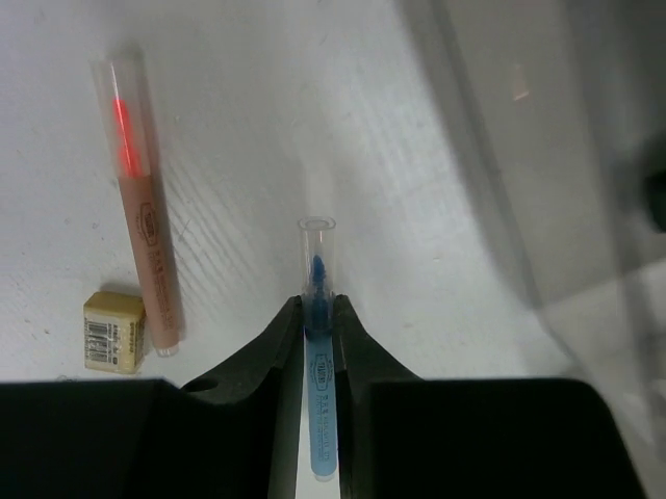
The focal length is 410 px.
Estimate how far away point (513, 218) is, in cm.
16.7
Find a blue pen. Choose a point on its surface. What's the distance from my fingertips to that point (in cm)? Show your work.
Where the fingertips would meet: at (320, 305), depth ≈ 14.9 cm
Blue pen: at (317, 229), depth ≈ 16.5 cm
Forward = object depth - fingertip depth = 16.5 - 14.9 = 1.6 cm
Right of the fingertips ≈ -0.2 cm
Down from the fingertips ≈ -2.8 cm
Straight-line distance = sqrt(forward^2 + right^2 + down^2) = sqrt(1.6^2 + (-0.2)^2 + (-2.8)^2) = 3.2 cm
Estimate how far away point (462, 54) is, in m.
0.141
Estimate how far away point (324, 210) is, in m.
0.163
